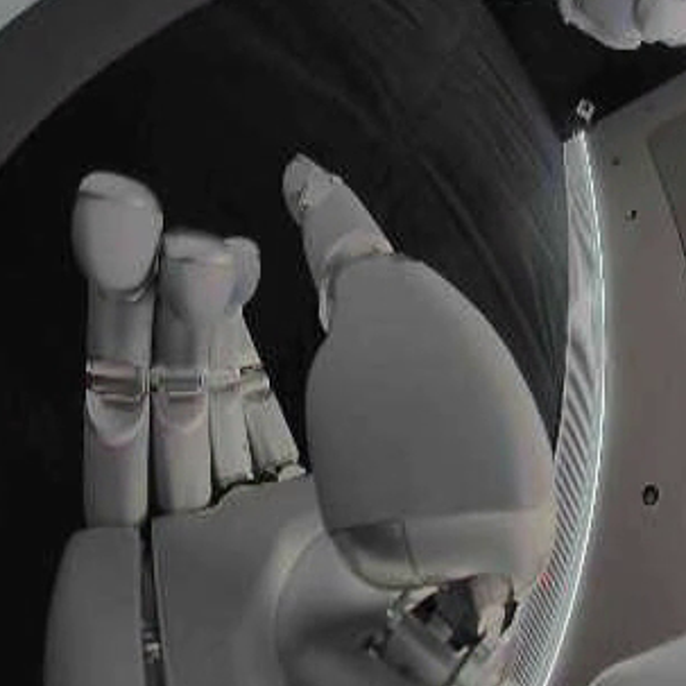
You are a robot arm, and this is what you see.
What's the range from the camera to pixel [440, 62]? In centimeters, please. Round it. Digits only.

104

Which is the more distant of pixel [399, 59] and pixel [288, 376]?

pixel [399, 59]

Depth to pixel [530, 84], please. In centimeters, please. Round it. Digits only.

175

Does the camera see pixel [200, 66] from a shorter distance than pixel [549, 318]?

yes

Pixel [386, 12] — depth? In centimeters, please. Round it. Digits only.

91

